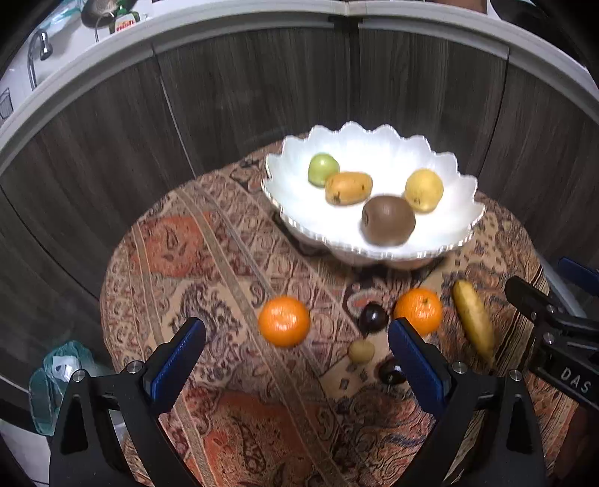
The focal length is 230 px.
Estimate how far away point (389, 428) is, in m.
0.142
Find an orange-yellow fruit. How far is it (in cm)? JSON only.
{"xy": [348, 187], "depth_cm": 27.9}
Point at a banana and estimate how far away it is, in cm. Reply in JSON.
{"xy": [473, 321], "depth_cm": 17.0}
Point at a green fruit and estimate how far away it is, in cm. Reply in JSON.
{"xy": [322, 169], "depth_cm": 30.2}
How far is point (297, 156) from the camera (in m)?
0.320
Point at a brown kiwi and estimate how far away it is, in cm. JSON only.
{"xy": [388, 220], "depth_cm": 22.7}
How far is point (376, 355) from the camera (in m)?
0.187
